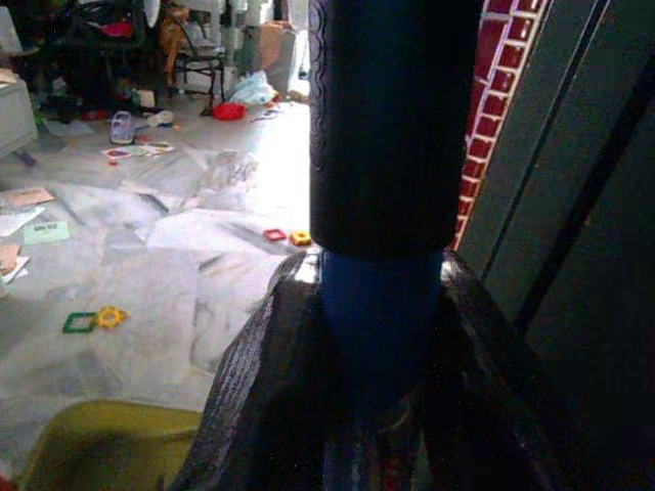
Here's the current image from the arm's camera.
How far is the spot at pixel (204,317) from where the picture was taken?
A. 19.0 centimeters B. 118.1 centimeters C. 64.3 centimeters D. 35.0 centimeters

B

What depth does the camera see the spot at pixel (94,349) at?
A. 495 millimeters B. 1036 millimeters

B

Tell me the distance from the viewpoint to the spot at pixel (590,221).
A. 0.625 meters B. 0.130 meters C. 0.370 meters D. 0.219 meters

C

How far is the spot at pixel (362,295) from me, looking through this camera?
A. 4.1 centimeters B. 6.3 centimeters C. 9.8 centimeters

B

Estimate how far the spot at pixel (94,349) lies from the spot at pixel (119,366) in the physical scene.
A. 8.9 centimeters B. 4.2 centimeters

A

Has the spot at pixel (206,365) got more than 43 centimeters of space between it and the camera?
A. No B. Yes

B

